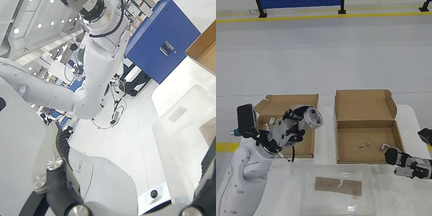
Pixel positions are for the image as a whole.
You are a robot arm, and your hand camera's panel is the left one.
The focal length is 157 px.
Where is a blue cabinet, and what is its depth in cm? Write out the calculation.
Pixel: (161, 36)
Edge pixels: (141, 68), (184, 14)
Apparent span = √((184 - 141)² + (68 - 14)²) = 69 px
Physical span ≈ 63.7 cm
Distance from the camera = focal length · physical span / apparent span = 157 · 63.7 / 69 = 144.9 cm
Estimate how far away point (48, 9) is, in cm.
524.1
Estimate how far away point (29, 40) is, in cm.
542.7
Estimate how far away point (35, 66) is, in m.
5.444
